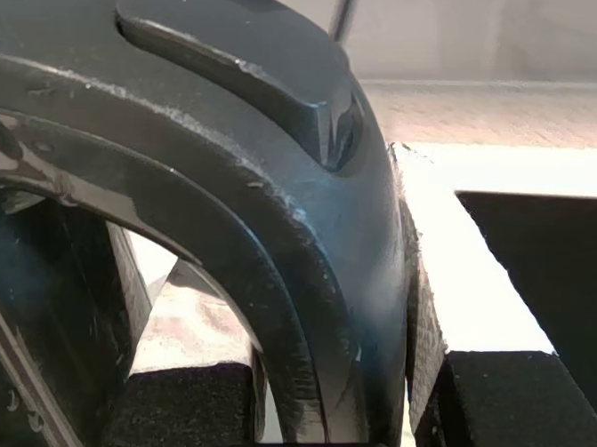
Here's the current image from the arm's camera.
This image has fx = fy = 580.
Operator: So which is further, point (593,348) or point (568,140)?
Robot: point (568,140)
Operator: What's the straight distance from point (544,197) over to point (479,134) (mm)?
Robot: 65 mm
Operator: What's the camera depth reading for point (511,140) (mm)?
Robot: 405 mm
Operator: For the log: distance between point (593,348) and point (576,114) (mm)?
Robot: 177 mm
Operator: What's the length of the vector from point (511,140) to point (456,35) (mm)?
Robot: 83 mm
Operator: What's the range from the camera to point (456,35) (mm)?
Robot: 383 mm
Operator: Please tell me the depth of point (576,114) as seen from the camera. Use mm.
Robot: 399 mm
